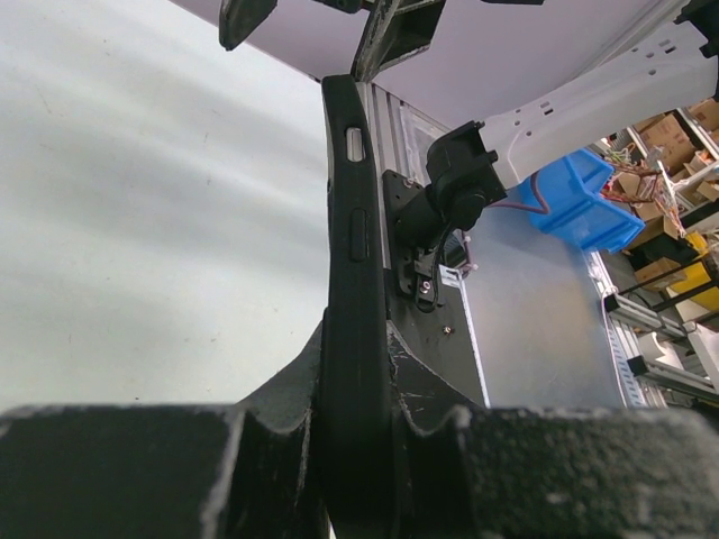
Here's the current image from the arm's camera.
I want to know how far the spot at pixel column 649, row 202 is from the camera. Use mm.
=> Around 3883 millimeters.
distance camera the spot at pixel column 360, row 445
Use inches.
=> Around 2.8 inches.
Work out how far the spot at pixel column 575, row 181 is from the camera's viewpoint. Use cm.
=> Around 72.7 centimeters.
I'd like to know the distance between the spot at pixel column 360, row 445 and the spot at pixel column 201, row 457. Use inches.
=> Around 1.6 inches.
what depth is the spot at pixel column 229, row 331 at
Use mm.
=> Around 348 millimeters.
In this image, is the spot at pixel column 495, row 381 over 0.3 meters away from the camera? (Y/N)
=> Y.
